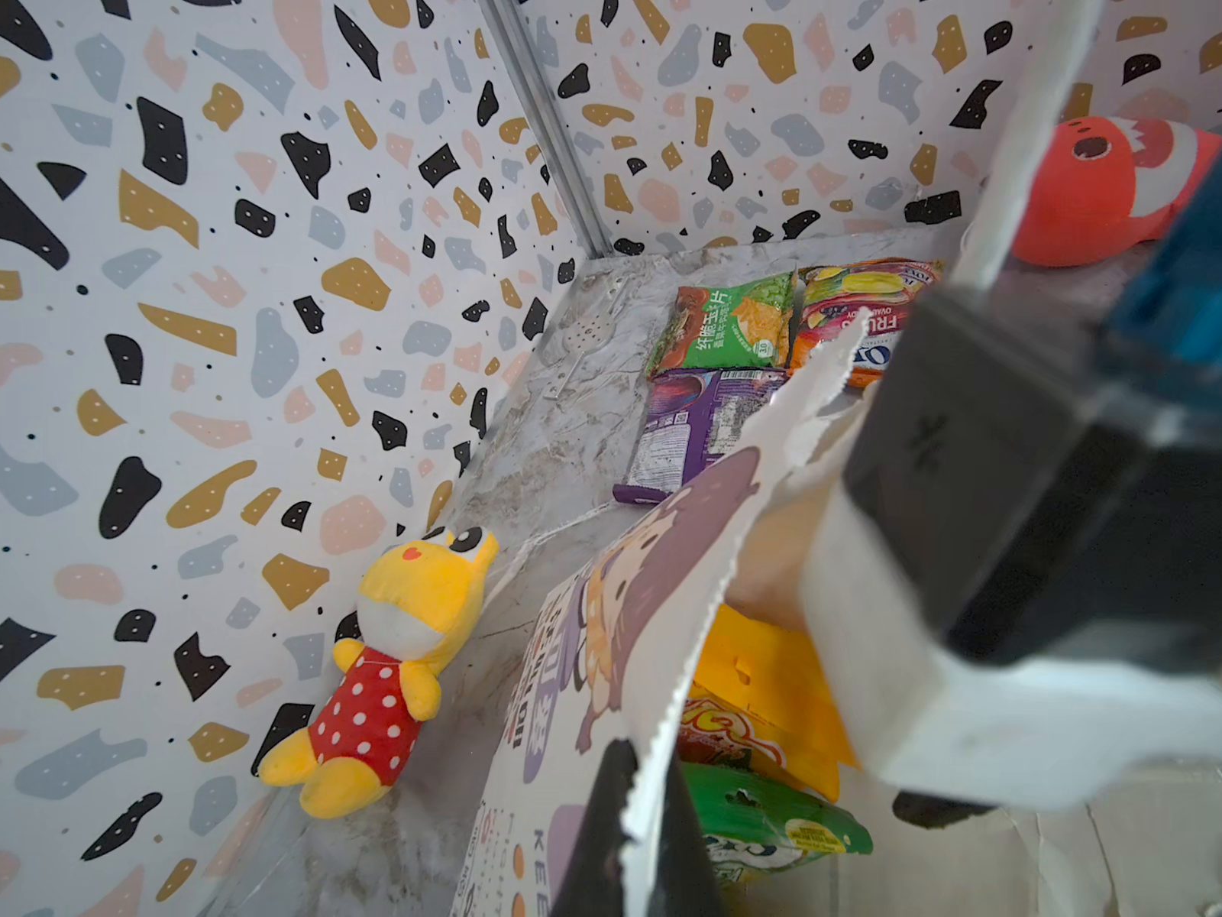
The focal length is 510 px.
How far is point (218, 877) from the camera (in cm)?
40.1
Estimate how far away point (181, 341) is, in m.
0.360
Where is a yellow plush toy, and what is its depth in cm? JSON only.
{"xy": [420, 597], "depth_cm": 37.8}
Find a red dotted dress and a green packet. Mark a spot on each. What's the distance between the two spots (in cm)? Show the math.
Red dotted dress: pixel (363, 727), depth ≈ 35.6 cm
Green packet: pixel (725, 329), depth ≈ 50.3 cm
Difference in the image plane ≈ 40.6 cm
Depth difference = 50.3 - 35.6 = 14.7 cm
Total distance = √(difference in the image plane² + depth difference²) = √(40.6² + 14.7²) = 43.2 cm
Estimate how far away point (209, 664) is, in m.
0.391
